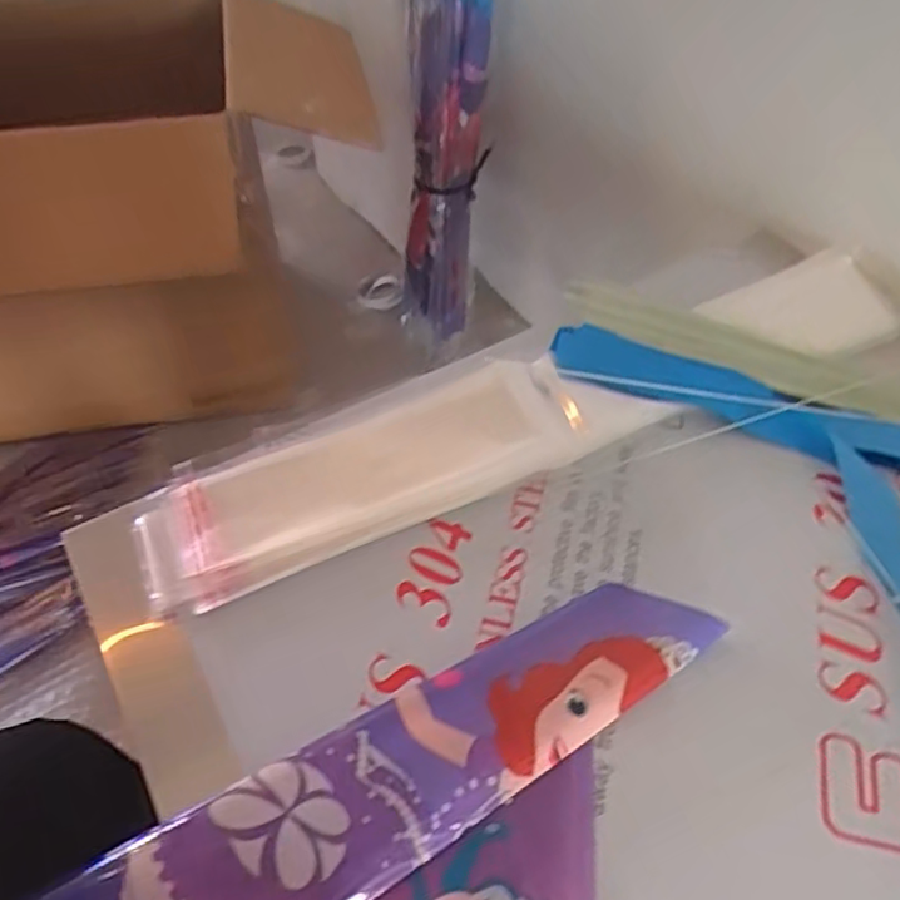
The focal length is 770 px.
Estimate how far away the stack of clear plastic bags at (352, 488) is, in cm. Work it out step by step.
Opposite edges: (140, 569), (551, 395)
True size ≈ 38.5 cm
Size in pixels = sqrt((551 - 140)^2 + (569 - 395)^2) = 446 px
Distance from the camera = focal length * true size / size in pixels = 770 * 38.5 / 446 = 66.5 cm
